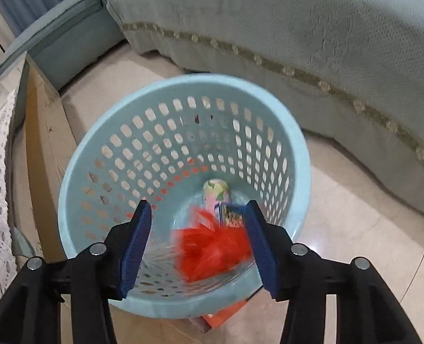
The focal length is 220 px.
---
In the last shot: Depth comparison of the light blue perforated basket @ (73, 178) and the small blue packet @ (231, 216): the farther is the small blue packet.
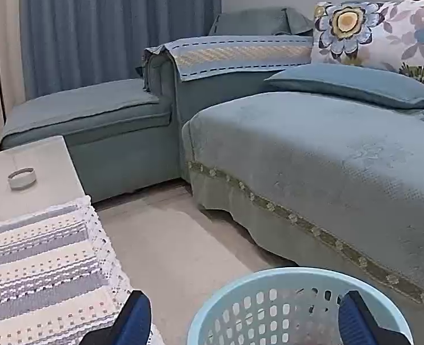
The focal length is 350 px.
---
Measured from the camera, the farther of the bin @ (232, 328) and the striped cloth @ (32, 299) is the bin.
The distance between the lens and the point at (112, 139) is 1378 millimetres.
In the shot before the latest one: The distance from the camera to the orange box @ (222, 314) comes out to 353 millimetres.
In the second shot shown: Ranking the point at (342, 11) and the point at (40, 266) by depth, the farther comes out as the point at (342, 11).
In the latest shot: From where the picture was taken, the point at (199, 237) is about 1202 millimetres away.
